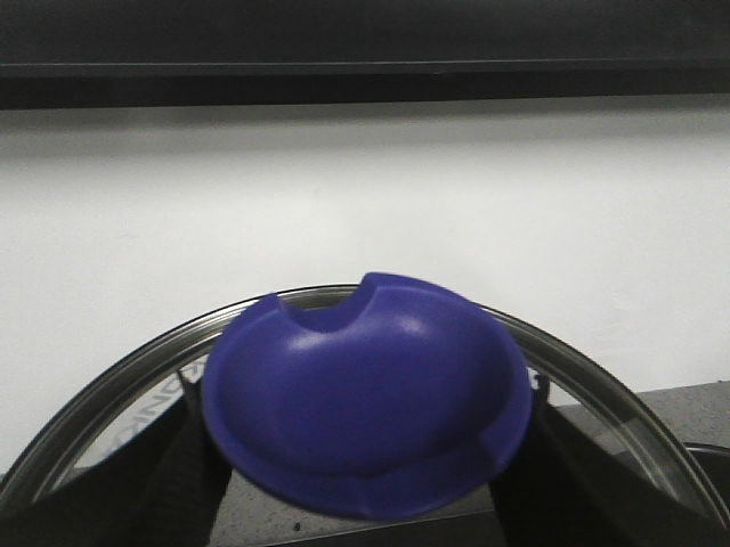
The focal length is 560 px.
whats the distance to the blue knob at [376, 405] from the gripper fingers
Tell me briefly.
From the end effector fingertips to the blue knob at [376, 405] it is 1.2 cm.

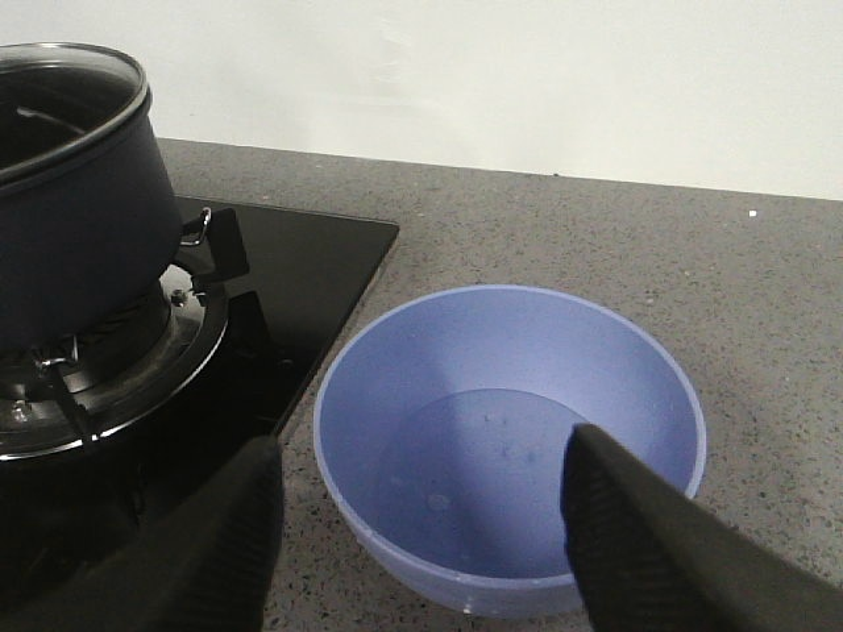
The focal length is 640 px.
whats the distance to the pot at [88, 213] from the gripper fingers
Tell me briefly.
From the end effector fingertips to the pot at [88, 213] it is 23.1 cm.

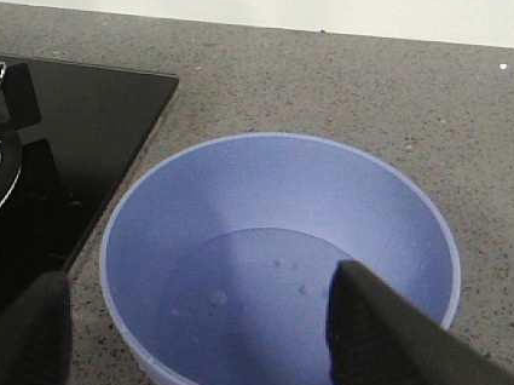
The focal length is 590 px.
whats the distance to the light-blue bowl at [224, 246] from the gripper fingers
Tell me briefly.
From the end effector fingertips to the light-blue bowl at [224, 246] it is 20.4 cm.

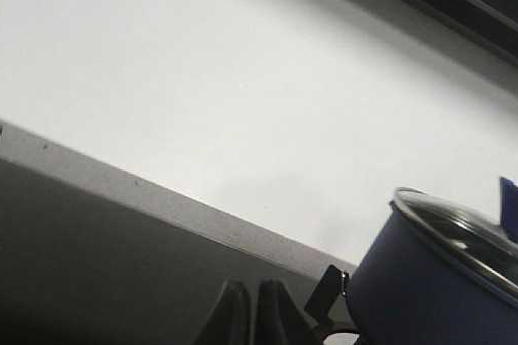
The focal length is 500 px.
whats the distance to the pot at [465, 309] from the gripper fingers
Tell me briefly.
From the end effector fingertips to the pot at [465, 309] it is 21.3 cm.

